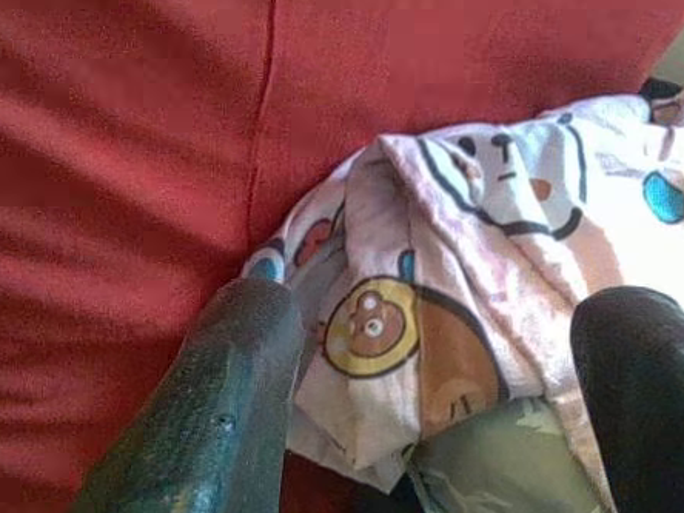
The spot at (464, 466) is less than 89 cm from camera, true? Write 1 for yes and 0 for no.
Answer:
1
Looking at this photo, what's the depth of the spot at (331, 298)?
Answer:
approx. 50.2 cm
What depth does the camera see the spot at (627, 11) at?
Answer:
approx. 61.0 cm
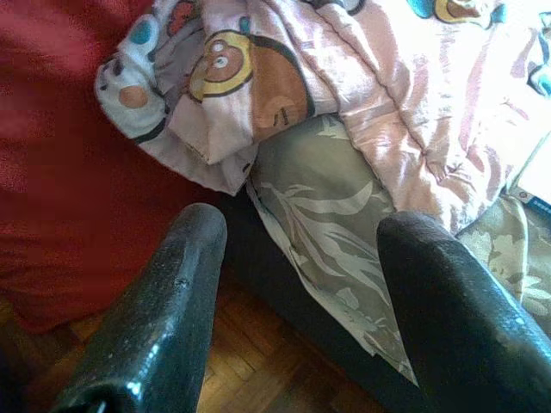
The spot at (230, 167) is less than 80 cm from camera, true? Write 1 for yes and 0 for no.
Answer:
1
Looking at this photo, what's the depth of the spot at (532, 76)?
Answer:
approx. 43.4 cm
What depth does the camera see the spot at (176, 229) at?
Answer:
approx. 8.4 cm
